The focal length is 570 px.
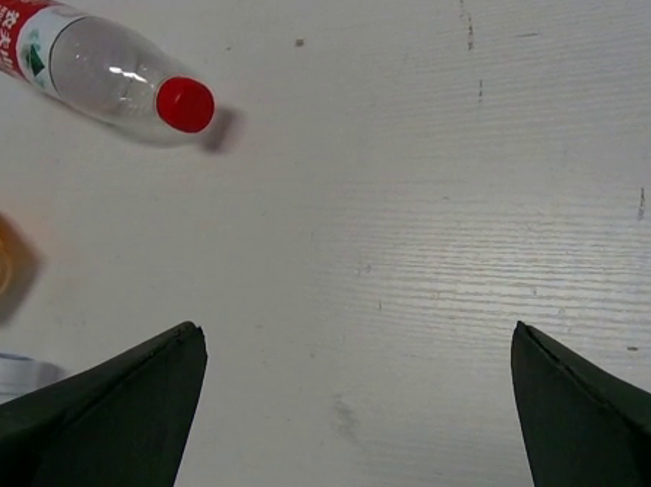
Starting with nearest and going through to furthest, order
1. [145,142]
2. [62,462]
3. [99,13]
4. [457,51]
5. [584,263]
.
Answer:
[62,462]
[584,263]
[457,51]
[145,142]
[99,13]

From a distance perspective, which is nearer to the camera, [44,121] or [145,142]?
[145,142]

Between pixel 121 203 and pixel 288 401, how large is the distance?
7.61 inches

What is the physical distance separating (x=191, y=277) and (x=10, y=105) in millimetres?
254

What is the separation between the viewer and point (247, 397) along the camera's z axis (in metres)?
0.34

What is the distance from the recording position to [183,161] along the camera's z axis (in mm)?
399

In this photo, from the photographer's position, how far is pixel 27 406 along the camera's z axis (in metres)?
0.09

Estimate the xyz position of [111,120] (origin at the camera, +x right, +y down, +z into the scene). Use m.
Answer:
(-0.141, -0.081, 0.399)

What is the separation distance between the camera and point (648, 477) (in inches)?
2.84

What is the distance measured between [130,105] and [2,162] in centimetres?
18.1

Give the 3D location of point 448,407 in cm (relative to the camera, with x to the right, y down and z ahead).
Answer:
(6.2, 8.3, 28.0)

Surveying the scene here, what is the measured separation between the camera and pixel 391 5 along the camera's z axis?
350 millimetres

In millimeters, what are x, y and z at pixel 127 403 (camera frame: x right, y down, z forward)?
(-35, 29, 104)

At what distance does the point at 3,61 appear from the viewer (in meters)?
0.43

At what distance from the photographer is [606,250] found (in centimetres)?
26.2

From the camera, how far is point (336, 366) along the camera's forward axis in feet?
1.03

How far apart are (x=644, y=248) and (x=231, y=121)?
0.860ft

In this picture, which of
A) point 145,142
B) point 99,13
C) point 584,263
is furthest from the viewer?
point 99,13

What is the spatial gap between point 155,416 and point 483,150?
236mm

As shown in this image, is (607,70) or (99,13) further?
(99,13)

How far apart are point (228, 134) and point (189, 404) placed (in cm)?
27.2

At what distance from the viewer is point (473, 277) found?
289 millimetres

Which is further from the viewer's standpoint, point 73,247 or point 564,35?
point 73,247
